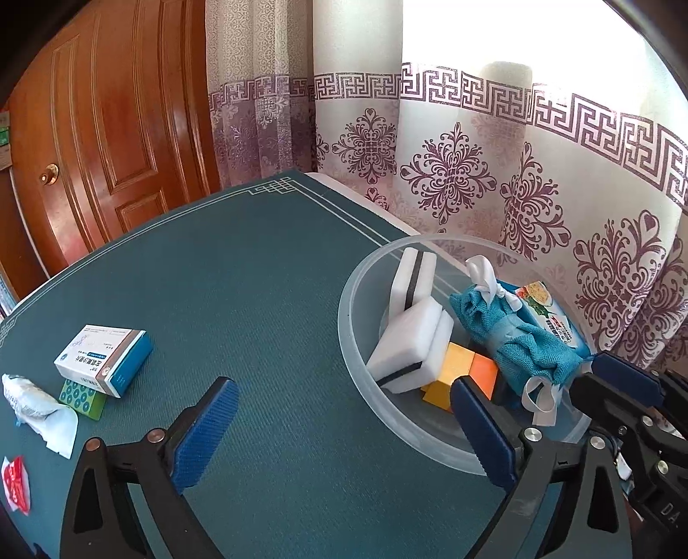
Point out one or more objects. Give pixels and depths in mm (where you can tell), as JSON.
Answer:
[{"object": "orange-yellow block", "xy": [469, 370]}, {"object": "clear round bowl", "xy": [348, 344]}, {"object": "crumpled white wrapper", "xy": [35, 408]}, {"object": "wooden door", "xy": [108, 129]}, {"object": "red packet", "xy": [15, 482]}, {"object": "teal cloth pouch", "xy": [516, 339], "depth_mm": 139}]

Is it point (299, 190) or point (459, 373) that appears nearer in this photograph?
point (459, 373)

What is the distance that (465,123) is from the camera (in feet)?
0.82

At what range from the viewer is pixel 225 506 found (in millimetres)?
113

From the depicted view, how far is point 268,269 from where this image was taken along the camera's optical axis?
10.38 inches

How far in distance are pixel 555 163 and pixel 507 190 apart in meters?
0.11

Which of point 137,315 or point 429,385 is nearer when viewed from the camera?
point 429,385

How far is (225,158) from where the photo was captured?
51.4 centimetres

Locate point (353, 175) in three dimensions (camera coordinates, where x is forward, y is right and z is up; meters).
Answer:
(0.450, 0.013, 0.235)

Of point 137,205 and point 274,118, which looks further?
point 137,205

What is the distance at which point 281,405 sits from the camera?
165mm

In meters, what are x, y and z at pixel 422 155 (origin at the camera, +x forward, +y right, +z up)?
(0.274, 0.091, 0.176)

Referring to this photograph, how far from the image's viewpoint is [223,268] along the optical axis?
26.4 cm

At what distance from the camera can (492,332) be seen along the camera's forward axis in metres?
0.16

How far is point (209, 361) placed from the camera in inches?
7.32

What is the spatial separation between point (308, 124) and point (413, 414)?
1.953 feet

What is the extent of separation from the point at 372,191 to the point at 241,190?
0.816 feet

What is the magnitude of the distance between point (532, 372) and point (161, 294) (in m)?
0.33
